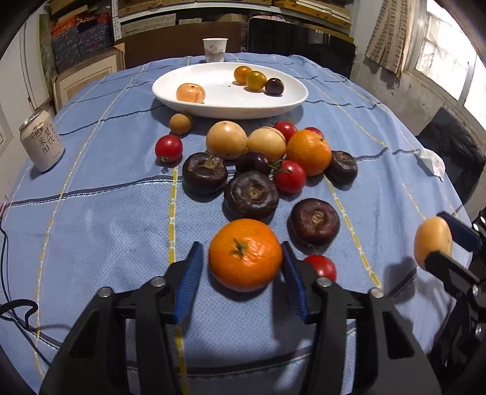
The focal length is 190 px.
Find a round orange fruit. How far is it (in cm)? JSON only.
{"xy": [245, 251], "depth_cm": 9.6}
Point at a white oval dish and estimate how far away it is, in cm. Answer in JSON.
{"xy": [228, 100], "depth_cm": 26.2}
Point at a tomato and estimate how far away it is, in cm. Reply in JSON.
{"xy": [289, 180], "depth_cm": 15.3}
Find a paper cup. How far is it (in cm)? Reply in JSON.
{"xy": [215, 47], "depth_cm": 39.2}
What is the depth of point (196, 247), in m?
0.110
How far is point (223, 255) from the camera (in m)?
0.097
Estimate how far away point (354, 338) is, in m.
0.089
